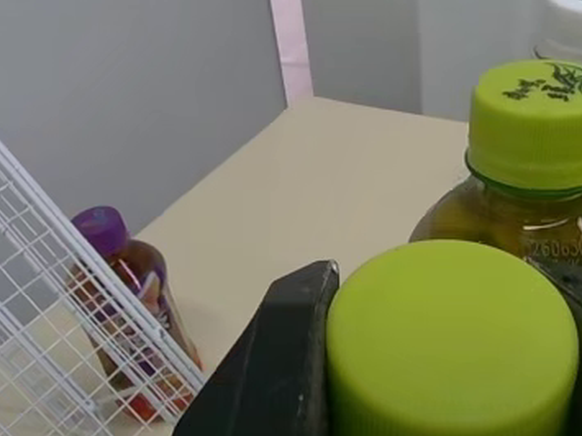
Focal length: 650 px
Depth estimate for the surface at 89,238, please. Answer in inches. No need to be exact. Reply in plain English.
The estimated depth of the surface at 89,238 from the camera is 15 inches.
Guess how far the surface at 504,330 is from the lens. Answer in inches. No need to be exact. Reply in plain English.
From where the picture was taken, the surface at 504,330 is about 3 inches away.
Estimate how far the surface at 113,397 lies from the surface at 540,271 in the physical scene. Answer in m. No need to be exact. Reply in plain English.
The distance of the surface at 540,271 from the surface at 113,397 is about 0.39 meters.
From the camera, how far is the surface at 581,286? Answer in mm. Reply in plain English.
Looking through the camera, the surface at 581,286 is about 78 millimeters away.
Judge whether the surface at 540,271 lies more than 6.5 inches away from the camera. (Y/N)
N
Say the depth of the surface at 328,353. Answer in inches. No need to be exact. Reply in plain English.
Seen from the camera, the surface at 328,353 lies at a depth of 3 inches.
